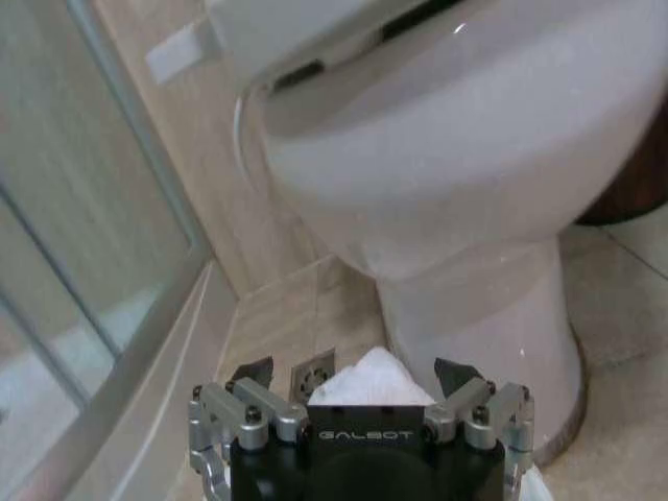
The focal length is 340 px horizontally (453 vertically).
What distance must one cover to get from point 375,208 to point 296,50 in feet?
0.310

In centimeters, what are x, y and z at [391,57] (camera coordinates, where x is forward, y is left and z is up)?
(20.0, -3.4, 8.7)

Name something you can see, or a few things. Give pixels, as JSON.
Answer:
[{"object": "toilet bowl", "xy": [459, 197]}]

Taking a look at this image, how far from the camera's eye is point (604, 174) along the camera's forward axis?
22.7 centimetres

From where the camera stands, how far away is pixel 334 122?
237 millimetres

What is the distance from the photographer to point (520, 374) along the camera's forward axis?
0.393 m

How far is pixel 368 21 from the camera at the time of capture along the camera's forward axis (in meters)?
0.187

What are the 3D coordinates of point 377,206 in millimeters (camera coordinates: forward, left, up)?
(243, -31, 26)

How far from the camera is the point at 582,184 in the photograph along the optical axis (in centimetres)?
22.1

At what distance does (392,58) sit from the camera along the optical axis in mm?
200

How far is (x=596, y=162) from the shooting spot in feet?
0.728

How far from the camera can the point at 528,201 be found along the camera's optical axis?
222mm
